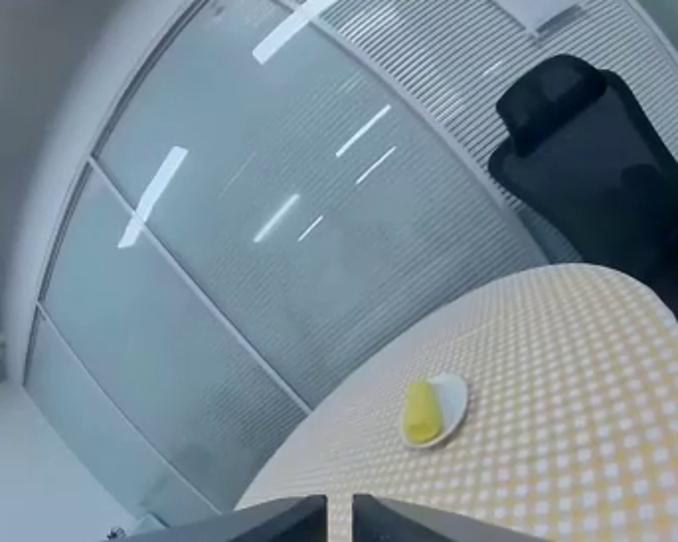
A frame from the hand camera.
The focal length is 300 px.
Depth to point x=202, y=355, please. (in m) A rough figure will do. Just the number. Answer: 1.3
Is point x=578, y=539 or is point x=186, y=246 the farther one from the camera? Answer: point x=186, y=246
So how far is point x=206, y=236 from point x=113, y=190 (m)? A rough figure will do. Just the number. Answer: 0.6
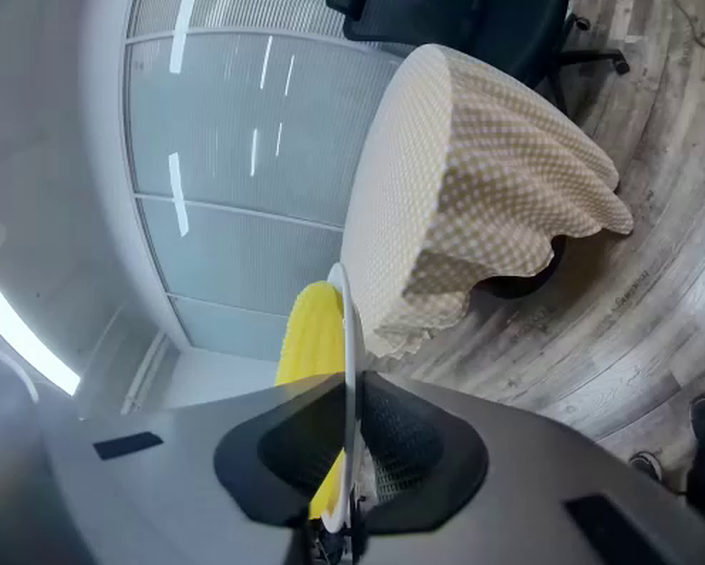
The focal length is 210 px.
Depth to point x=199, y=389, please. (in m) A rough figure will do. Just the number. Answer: 2.3
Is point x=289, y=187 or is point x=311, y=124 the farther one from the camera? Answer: point x=289, y=187
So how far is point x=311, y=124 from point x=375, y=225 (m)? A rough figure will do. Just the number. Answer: 0.9
